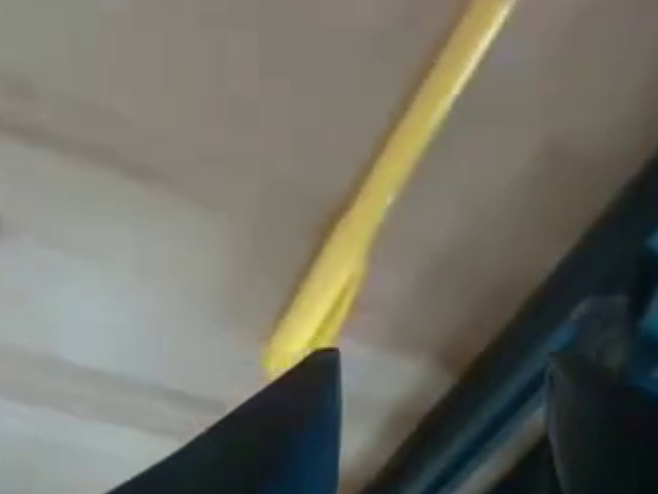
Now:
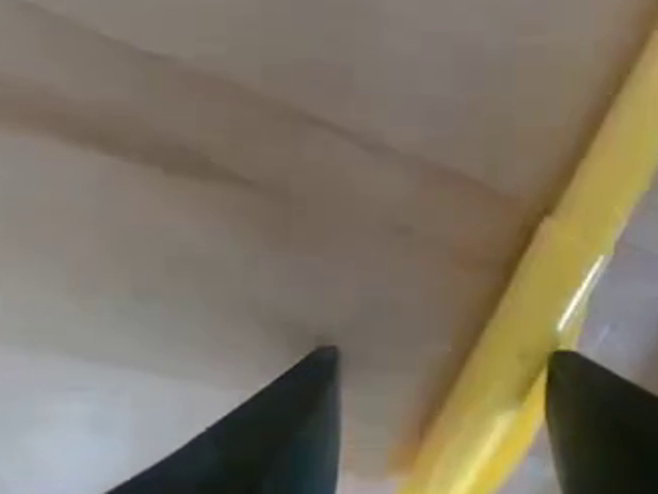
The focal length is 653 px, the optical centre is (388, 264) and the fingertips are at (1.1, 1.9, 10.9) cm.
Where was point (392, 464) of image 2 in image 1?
[262, 340]
